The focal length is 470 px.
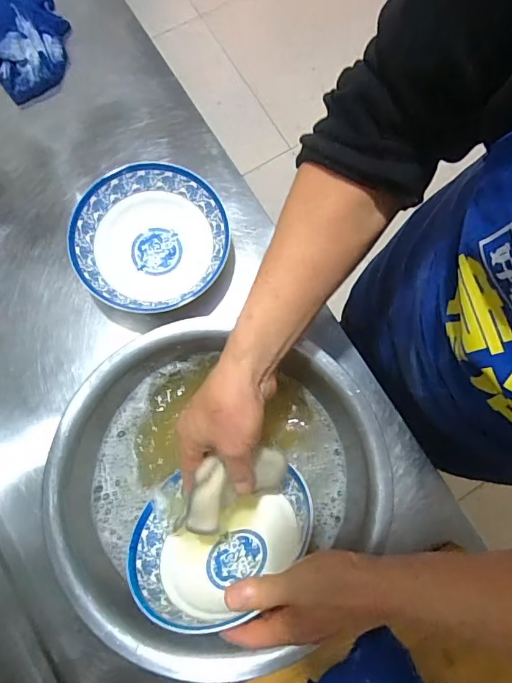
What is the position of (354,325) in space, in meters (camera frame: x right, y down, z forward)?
(0.171, -0.027, 0.817)

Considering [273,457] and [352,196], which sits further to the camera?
[273,457]

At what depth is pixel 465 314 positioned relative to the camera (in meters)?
0.343

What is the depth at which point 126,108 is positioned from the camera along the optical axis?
0.704 m

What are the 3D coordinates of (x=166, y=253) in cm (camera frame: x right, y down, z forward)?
(-12.3, -12.1, 64.3)

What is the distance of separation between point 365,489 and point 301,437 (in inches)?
3.72

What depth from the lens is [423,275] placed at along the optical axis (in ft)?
1.521

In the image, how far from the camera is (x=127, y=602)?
49.6cm

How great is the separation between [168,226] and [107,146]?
16.2 centimetres

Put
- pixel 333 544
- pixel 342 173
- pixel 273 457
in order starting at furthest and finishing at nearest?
1. pixel 333 544
2. pixel 273 457
3. pixel 342 173

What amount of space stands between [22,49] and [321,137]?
578 mm

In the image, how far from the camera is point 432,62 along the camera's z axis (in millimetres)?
295

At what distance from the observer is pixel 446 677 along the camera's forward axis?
0.541 meters

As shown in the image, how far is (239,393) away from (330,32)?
5.085ft

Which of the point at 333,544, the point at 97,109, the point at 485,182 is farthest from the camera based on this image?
the point at 97,109

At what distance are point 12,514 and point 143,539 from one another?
0.680ft

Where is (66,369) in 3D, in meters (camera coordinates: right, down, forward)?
(-0.257, 0.038, 0.636)

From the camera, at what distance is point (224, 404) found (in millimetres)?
397

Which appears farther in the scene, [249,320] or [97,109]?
[97,109]

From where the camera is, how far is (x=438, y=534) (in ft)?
1.937

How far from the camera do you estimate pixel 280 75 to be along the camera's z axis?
4.985ft

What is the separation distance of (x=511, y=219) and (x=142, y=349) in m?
0.377
